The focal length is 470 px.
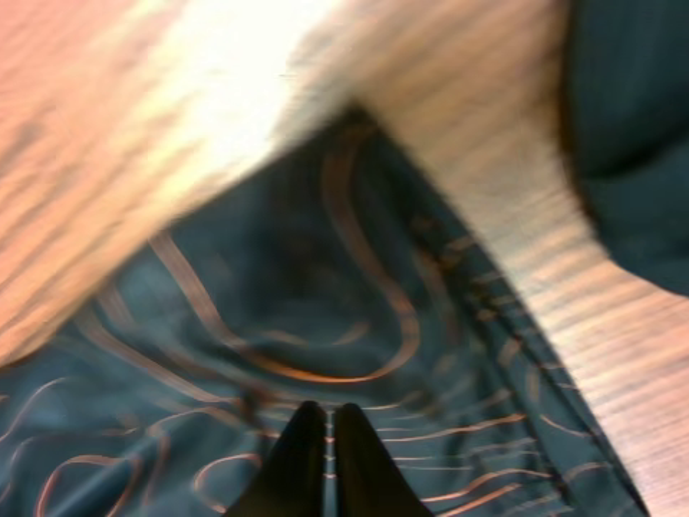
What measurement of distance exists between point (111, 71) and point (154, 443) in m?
0.142

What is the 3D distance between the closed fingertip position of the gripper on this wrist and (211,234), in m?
0.081

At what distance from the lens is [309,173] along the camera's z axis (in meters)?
0.143

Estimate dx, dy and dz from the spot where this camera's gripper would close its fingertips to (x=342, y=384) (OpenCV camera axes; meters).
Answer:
(0.003, 0.011, 0.074)

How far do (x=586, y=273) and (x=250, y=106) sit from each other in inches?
4.68

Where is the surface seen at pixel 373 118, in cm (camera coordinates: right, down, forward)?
(0.8, -4.1, 13.7)

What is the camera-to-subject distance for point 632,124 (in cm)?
12.8

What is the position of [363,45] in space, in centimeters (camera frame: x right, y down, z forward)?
(0.5, -5.9, 12.9)

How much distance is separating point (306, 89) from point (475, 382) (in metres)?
0.115

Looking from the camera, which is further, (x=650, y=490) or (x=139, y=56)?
(x=650, y=490)

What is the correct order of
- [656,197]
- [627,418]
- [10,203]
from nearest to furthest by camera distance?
[656,197] → [10,203] → [627,418]

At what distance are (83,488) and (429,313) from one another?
0.557ft

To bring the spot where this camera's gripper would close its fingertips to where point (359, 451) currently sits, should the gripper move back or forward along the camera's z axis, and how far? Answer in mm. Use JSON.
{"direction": "back", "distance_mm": 25}

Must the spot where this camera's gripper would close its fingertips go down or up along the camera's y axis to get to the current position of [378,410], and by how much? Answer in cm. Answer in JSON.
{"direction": "down", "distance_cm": 2.2}

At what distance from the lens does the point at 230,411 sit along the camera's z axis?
178mm

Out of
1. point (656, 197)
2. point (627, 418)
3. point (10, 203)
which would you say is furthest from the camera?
point (627, 418)

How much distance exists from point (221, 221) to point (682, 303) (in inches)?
6.08

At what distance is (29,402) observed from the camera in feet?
0.595

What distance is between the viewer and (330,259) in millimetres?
152

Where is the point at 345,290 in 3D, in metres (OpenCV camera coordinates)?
(0.000, 0.011, 0.156)

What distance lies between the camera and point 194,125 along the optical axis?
0.139m

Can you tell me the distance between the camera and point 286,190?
145mm

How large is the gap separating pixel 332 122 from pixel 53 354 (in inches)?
5.40

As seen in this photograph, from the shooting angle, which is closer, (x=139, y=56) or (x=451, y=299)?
(x=139, y=56)

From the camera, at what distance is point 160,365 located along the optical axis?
0.171 meters

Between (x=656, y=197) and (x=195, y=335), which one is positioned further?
(x=195, y=335)

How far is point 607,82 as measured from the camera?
0.124 meters
